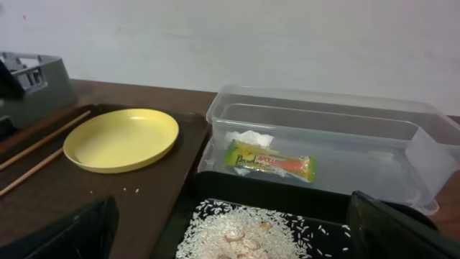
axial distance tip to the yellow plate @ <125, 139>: 30.1 cm
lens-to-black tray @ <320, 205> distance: 27.6 cm
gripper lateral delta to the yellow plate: Left: 18.7 cm
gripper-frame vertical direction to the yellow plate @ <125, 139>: Down
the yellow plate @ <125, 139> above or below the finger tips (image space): Above
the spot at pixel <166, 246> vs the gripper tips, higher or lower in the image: Lower
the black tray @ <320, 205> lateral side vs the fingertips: Right
